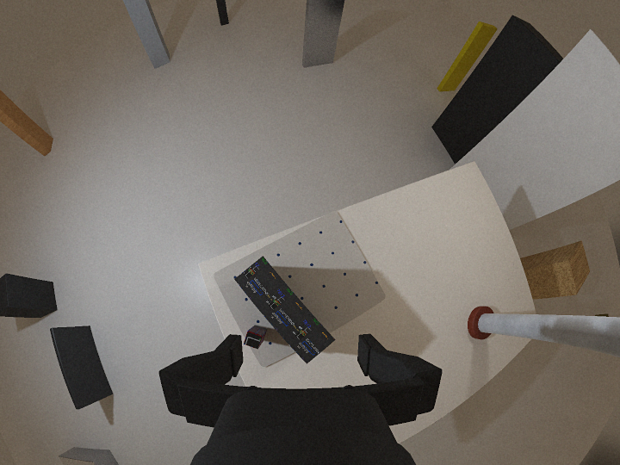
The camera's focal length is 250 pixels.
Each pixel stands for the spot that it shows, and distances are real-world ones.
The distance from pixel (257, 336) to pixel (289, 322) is 0.08 metres.
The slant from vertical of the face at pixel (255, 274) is 90°.
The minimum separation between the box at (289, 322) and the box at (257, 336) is 0.03 metres.
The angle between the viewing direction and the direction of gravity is 15°.
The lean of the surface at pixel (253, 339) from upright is 90°.
